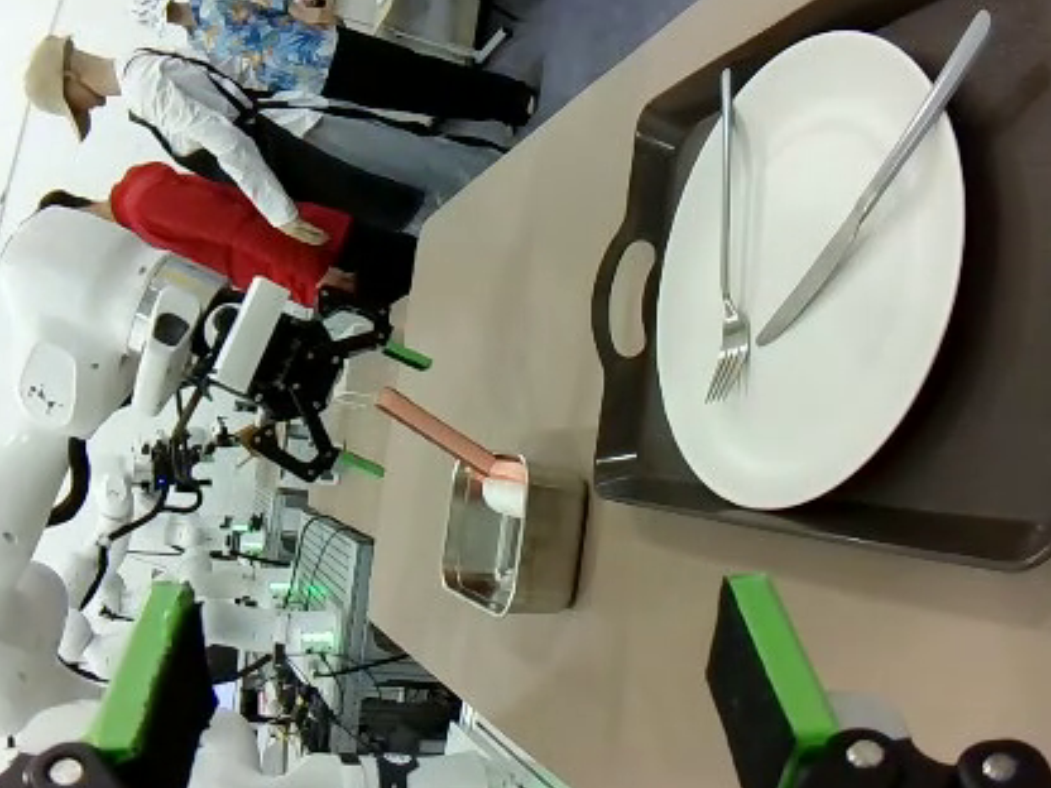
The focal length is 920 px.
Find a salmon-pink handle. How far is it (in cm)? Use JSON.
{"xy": [392, 405], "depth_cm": 71.5}
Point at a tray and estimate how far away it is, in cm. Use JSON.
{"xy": [976, 481], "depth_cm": 34.9}
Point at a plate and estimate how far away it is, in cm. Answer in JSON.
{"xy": [824, 109], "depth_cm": 46.2}
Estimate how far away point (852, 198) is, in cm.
43.5
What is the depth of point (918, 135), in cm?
37.6
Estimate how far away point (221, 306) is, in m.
0.644
